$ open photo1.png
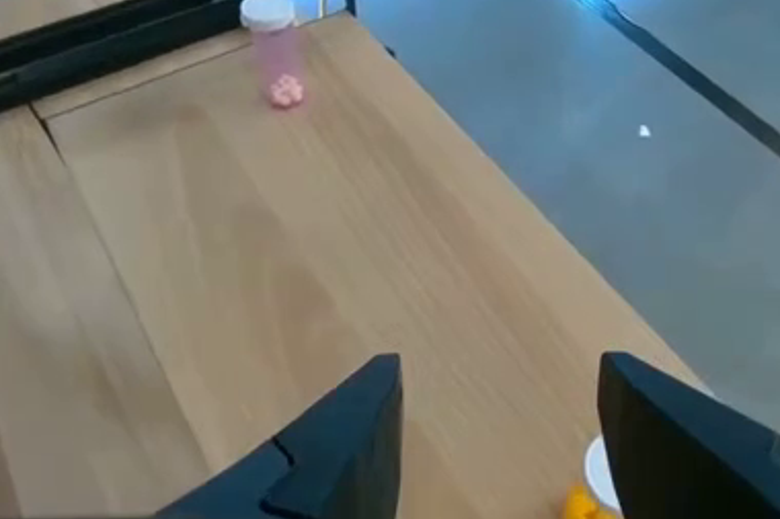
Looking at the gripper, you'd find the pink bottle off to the left in this shot.
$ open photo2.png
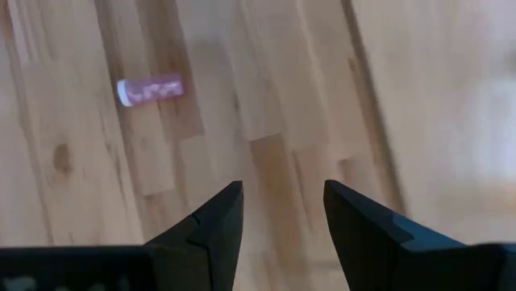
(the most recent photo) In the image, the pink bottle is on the left.
